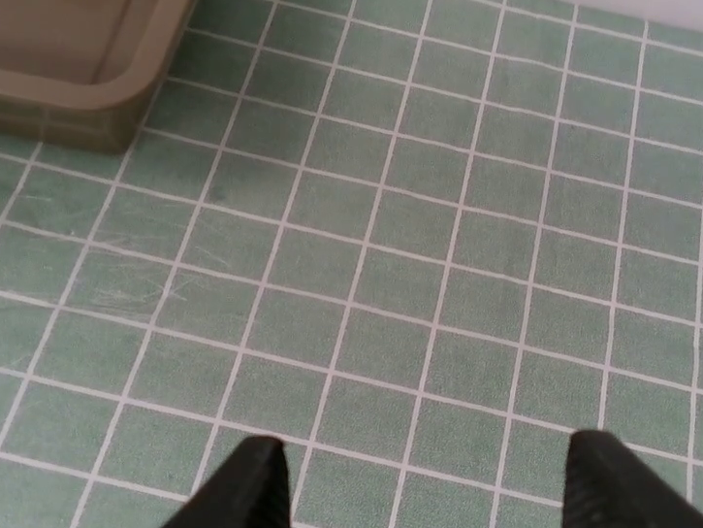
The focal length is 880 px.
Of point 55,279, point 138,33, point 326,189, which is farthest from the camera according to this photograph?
point 138,33

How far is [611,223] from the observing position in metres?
0.52

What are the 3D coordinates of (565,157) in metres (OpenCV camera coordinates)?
(0.133, -0.066, 0.541)

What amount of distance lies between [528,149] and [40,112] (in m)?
0.28

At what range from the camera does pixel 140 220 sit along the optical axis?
50.0 cm

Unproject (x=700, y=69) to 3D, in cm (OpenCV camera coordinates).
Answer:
(23.4, -13.1, 58.2)

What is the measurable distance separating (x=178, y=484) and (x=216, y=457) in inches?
0.86

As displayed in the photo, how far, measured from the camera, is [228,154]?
1.722 feet

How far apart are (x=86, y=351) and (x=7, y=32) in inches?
8.66

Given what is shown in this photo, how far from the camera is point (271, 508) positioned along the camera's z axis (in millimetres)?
103

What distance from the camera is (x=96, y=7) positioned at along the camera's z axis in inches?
22.36

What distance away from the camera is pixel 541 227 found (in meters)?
0.52

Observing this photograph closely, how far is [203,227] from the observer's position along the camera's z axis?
0.50 metres

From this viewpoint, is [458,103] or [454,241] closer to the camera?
[454,241]

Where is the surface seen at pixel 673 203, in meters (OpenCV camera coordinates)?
(0.197, -0.037, 0.531)

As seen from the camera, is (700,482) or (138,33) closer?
(700,482)

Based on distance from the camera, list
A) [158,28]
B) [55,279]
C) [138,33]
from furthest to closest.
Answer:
[138,33] → [55,279] → [158,28]

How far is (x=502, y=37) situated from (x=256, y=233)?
8.66 inches

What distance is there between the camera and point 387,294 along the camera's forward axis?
19.26 inches

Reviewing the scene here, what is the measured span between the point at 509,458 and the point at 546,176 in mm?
180

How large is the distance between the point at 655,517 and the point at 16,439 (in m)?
0.41

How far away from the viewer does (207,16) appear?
1.880ft

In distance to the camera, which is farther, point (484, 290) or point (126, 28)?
point (126, 28)
